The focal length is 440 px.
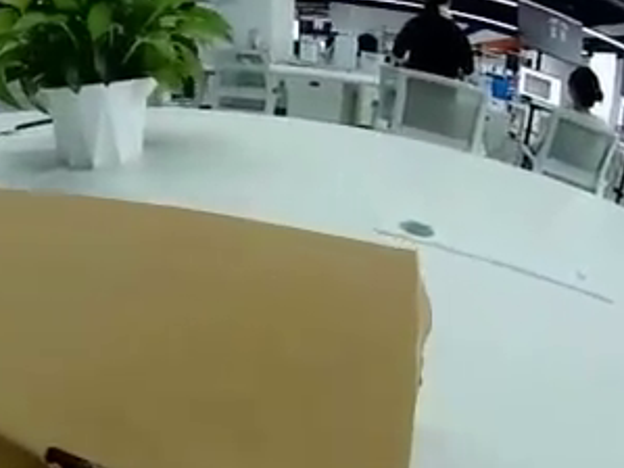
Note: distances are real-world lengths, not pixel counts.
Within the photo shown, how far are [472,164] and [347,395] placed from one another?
847 mm

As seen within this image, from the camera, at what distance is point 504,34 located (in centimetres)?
564.7

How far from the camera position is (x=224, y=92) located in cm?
325.6

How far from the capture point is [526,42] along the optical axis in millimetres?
2602

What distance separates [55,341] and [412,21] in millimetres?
2795

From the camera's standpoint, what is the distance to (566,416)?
0.245 metres

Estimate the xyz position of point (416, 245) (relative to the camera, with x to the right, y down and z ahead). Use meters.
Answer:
(0.108, 0.009, 0.445)

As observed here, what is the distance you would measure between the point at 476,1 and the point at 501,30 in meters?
0.559

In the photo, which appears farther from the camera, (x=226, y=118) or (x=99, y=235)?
(x=226, y=118)

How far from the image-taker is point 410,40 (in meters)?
2.482

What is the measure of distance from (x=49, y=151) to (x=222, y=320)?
72.5 centimetres

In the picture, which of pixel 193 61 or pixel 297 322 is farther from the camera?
pixel 193 61

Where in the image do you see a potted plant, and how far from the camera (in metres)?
(92,55), 0.499 metres

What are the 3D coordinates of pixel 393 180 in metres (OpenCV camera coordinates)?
(0.123, -0.081, 0.649)

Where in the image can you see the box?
(136,379)

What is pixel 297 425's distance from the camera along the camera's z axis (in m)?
0.097

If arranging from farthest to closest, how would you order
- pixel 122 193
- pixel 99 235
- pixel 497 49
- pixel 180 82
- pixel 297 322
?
pixel 497 49, pixel 180 82, pixel 122 193, pixel 99 235, pixel 297 322

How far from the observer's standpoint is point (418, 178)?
0.682 m

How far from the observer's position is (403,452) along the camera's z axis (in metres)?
0.094
